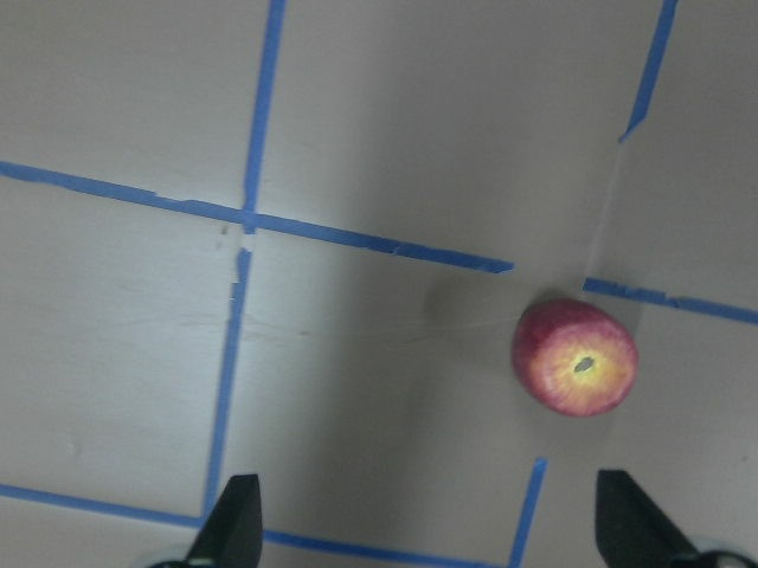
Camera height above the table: 0.38 m
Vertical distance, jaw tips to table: 0.23 m
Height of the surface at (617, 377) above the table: 0.06 m
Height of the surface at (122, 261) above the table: 0.00 m
